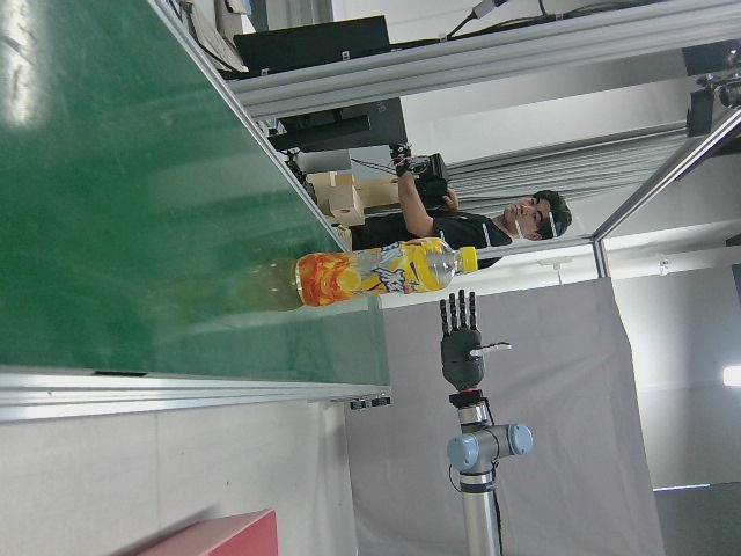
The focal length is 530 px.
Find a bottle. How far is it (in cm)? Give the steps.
Pixel: (415, 265)
Edge pixels: (383, 246), (389, 292)
Span in pixels = sqrt((389 - 383)^2 + (292 - 246)^2) = 46 px
Actual span ≈ 5.7 cm
Depth = focal length * actual span / span in pixels = 530 * 5.7 / 46 = 65.7 cm
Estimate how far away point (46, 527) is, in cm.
47.4
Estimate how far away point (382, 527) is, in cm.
169.7
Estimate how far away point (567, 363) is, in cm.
170.4
